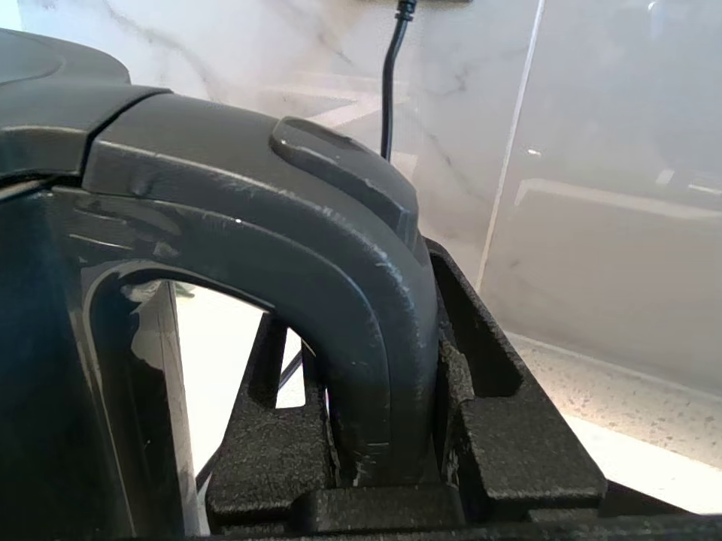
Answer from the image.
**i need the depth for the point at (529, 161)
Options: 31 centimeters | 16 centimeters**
31 centimeters

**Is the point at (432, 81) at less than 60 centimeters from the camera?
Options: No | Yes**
Yes

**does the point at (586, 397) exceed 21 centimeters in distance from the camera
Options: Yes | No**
Yes

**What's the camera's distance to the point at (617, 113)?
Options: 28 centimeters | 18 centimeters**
28 centimeters

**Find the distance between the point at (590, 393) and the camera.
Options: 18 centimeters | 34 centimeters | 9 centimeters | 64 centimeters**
34 centimeters

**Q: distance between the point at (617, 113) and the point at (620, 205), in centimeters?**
5 centimeters

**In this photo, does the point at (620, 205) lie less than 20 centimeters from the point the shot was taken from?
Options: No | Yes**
No

